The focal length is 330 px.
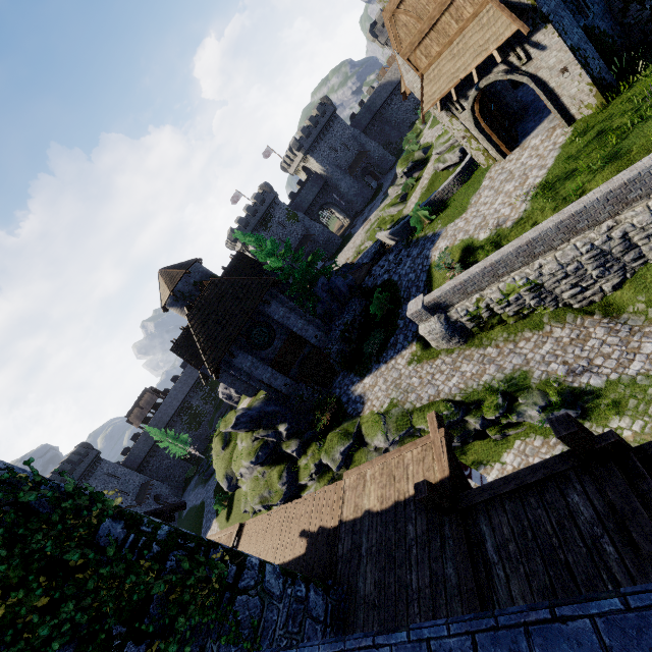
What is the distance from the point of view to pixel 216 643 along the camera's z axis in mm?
6309

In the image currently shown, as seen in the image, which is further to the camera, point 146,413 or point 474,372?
point 146,413

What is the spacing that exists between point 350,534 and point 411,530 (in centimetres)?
224

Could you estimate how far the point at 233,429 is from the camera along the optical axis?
21.0 metres

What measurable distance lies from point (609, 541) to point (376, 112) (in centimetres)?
7340

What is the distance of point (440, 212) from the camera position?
66.8 feet

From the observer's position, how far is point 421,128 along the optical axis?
4956cm

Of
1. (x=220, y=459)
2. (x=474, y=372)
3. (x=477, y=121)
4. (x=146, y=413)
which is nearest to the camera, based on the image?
(x=474, y=372)

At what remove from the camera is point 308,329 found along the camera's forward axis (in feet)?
72.1

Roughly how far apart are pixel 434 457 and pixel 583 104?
50.7 feet

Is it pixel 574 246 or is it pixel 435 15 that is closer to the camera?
pixel 574 246

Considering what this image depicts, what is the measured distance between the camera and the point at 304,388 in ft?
72.2

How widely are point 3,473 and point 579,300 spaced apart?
17.8 m

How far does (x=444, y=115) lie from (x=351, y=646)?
20.9 m

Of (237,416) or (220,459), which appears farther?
(220,459)

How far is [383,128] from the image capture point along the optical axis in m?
64.6

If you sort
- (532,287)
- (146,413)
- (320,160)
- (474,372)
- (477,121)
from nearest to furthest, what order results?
(532,287), (474,372), (477,121), (146,413), (320,160)

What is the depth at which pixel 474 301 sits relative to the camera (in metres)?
14.9

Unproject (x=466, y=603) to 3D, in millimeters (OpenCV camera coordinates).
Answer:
(2503, 4960, 5824)

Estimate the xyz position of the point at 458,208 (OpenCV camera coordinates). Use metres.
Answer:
(7.60, -6.73, 18.64)

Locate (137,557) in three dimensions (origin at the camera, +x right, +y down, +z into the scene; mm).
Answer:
(-3650, 4477, 6297)

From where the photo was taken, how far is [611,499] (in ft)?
16.5

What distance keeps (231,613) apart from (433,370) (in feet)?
42.7
